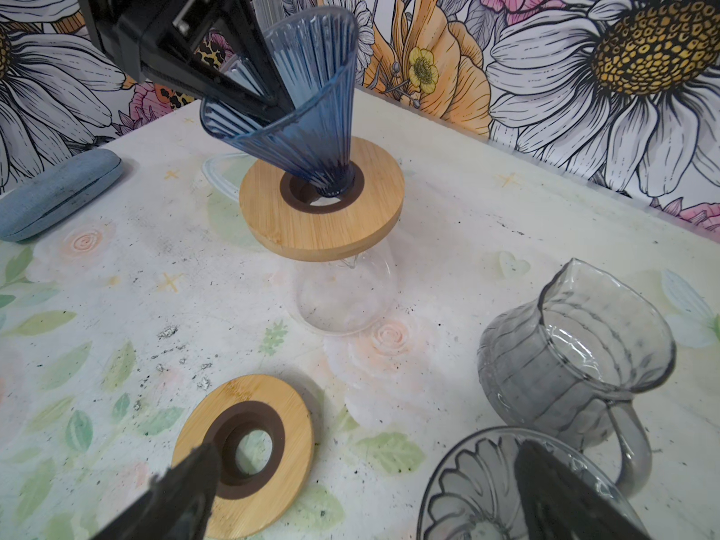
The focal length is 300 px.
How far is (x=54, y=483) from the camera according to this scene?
232 mm

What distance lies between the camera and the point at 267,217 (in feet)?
0.685

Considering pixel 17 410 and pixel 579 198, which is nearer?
pixel 17 410

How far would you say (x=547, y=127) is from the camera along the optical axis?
0.424m

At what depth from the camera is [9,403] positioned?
0.269 metres

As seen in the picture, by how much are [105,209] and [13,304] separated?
13.9 centimetres

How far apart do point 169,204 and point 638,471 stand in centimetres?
50.6

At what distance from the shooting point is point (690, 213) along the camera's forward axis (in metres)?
0.368

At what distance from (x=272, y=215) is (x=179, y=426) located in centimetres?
18.5

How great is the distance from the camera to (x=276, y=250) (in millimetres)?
200

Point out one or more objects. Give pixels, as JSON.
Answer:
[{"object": "clear glass carafe", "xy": [345, 299]}, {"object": "grey glass pitcher", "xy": [570, 365]}]

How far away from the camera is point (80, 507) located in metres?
0.221

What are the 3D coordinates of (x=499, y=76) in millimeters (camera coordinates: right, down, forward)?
(196, -252, 433)

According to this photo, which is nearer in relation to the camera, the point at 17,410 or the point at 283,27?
the point at 283,27

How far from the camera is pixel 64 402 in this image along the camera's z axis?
0.267 metres

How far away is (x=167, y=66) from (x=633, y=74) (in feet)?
1.471

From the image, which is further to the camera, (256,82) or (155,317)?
(155,317)

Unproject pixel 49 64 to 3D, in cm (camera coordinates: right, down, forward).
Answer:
(-44.4, -27.6, 46.2)
